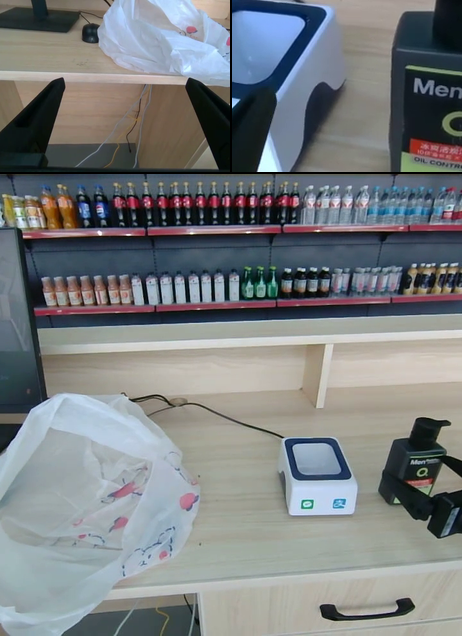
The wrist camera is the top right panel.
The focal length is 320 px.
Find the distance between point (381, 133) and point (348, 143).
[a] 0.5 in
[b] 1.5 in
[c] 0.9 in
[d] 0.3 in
[c]
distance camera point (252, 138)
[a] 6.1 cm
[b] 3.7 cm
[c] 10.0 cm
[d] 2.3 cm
[c]
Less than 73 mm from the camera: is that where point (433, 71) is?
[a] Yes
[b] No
[b]
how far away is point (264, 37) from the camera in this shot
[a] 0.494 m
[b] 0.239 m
[b]
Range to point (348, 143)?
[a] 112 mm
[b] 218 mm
[b]
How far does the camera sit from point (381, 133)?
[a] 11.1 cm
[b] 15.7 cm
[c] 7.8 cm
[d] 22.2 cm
[d]
